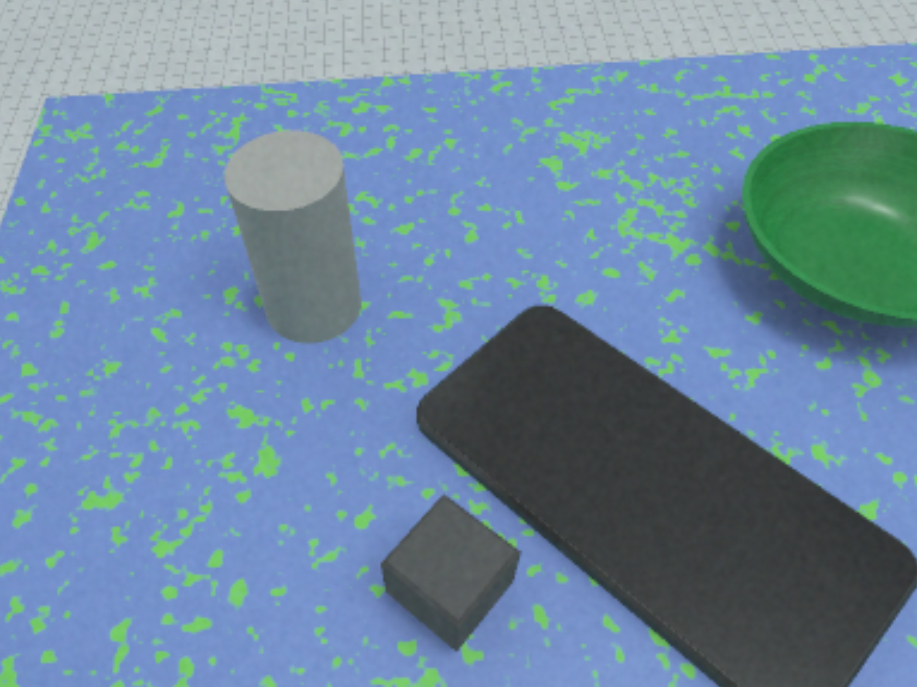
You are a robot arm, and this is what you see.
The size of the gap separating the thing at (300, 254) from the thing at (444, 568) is 9.5 cm.
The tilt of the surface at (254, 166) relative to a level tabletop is 0 degrees.
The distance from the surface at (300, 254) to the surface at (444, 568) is 11.9 cm.
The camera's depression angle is 53 degrees.
